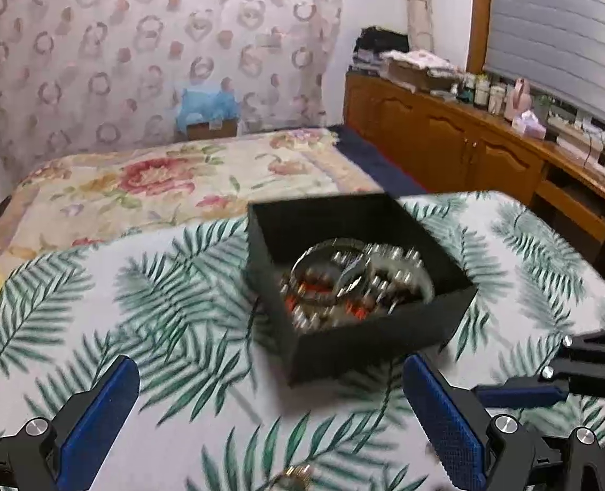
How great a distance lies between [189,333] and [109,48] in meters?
1.966

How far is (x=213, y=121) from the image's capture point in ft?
5.861

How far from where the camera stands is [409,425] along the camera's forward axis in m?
0.172

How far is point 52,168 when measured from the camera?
984 mm

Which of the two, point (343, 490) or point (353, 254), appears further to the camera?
point (353, 254)

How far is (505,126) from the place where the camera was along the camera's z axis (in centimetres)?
124.8

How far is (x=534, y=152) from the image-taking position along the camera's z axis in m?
1.073

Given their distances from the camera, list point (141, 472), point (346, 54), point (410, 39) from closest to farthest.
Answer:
point (141, 472)
point (410, 39)
point (346, 54)

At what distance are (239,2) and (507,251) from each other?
2023 millimetres

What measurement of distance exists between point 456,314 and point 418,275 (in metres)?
0.043

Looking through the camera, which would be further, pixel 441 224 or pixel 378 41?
pixel 378 41

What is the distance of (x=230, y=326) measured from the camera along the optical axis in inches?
8.78

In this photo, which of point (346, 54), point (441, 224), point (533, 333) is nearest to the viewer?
point (533, 333)

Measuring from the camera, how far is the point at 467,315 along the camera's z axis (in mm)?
249

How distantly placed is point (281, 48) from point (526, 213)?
1.912m

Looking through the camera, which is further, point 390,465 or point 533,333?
point 533,333

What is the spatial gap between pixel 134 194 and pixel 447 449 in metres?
1.048

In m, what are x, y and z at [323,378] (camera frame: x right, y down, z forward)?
(0.014, 0.083, 0.195)

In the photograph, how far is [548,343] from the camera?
0.745ft

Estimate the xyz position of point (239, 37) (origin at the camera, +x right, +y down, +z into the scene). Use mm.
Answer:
(-354, -1293, 1715)

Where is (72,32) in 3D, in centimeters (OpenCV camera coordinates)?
(-124.9, -124.9, 122.1)

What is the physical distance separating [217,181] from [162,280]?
0.836 meters

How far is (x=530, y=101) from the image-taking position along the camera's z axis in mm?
1248
